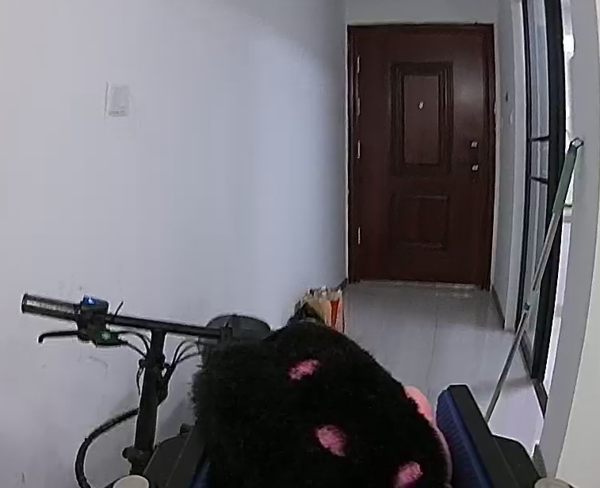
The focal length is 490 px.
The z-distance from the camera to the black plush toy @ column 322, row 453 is 0.082 metres.
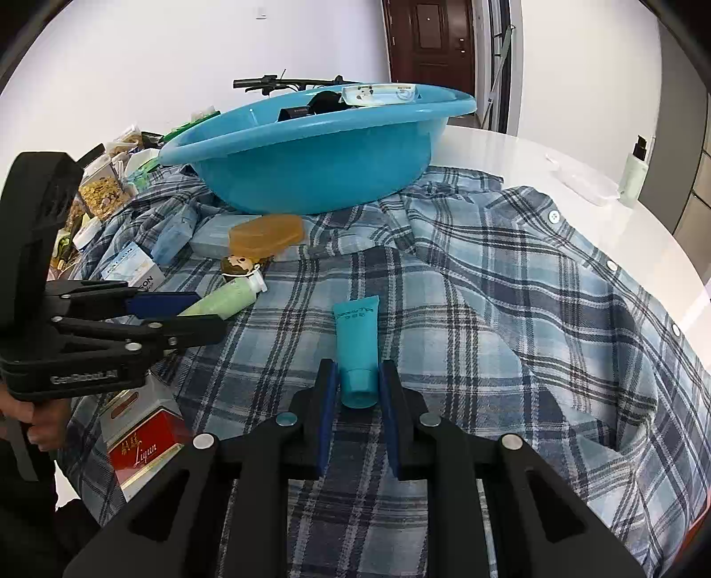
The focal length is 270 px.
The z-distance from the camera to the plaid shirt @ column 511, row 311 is 0.146 metres.
